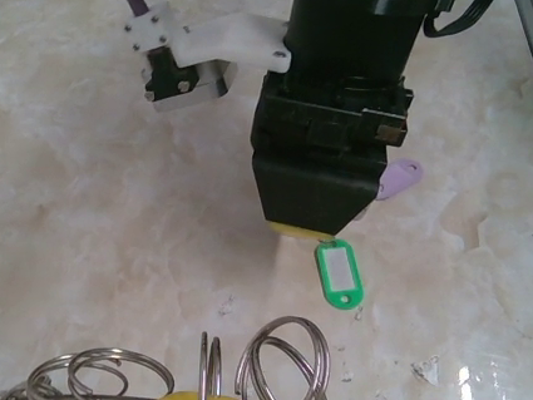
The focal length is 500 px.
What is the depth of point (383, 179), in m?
0.34
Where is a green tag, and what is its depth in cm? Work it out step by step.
Position in the image: (339, 275)
Edges: (321, 279), (357, 270)
Size in the image = √((357 - 321)² + (279 - 270)²) = 37 px
Actual size ≈ 2.3 cm
Distance = focal length · actual size / size in the image = 500 · 2.3 / 37 = 31.1 cm
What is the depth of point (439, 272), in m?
0.30
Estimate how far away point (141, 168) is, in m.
0.37
